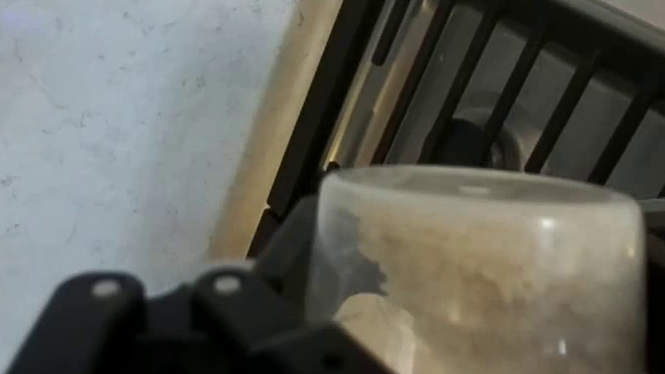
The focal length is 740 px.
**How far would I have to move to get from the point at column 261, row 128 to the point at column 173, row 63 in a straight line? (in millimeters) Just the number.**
118

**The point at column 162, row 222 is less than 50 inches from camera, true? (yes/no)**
Yes

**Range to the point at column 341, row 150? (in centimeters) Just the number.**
58

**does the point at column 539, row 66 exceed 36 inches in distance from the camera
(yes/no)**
No

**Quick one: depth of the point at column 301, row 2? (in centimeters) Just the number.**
60

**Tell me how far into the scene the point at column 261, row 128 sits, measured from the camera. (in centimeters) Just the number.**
66

